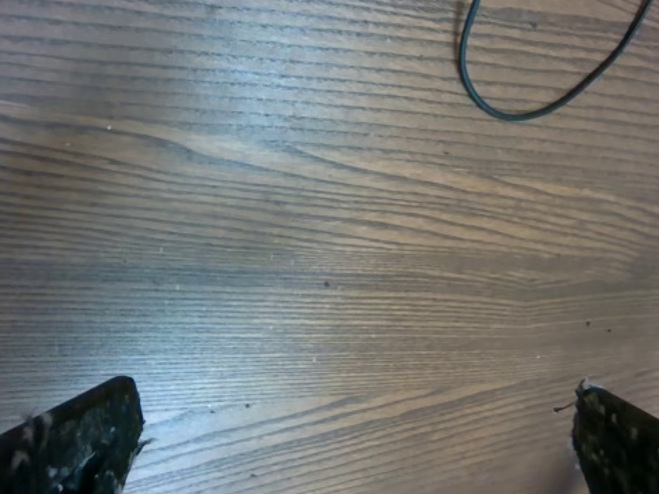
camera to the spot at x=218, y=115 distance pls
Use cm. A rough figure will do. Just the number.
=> 23
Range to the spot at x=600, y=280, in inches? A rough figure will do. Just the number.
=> 14
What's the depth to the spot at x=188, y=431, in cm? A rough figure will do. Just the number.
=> 28
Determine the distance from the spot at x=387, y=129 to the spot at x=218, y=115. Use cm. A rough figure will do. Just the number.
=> 10
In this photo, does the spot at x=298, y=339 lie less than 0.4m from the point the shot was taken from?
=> Yes
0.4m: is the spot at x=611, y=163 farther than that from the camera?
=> No
